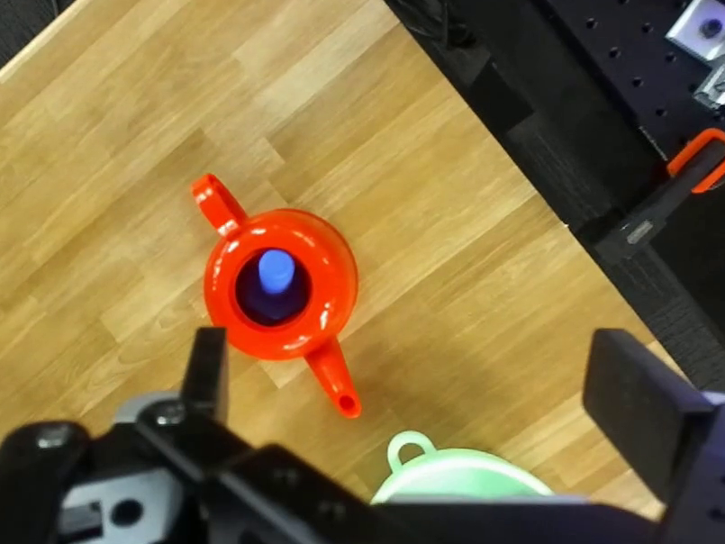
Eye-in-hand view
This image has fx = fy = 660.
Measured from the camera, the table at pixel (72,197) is 0.515 m away.
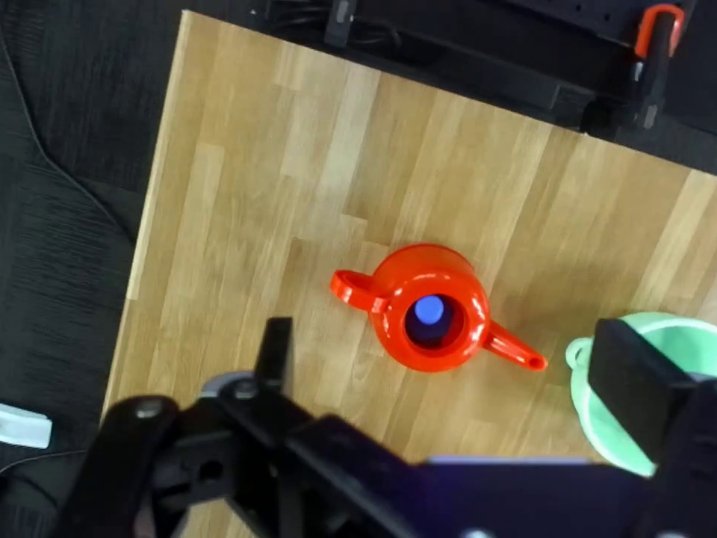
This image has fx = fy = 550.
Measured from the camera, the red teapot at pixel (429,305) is 0.457 m away.
